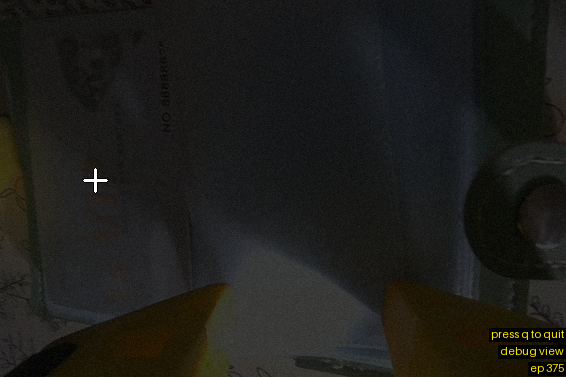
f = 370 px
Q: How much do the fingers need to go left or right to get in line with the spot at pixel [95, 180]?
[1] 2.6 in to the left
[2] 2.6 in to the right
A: 1
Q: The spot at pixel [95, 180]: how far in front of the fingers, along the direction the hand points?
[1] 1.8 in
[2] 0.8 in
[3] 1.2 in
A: 3
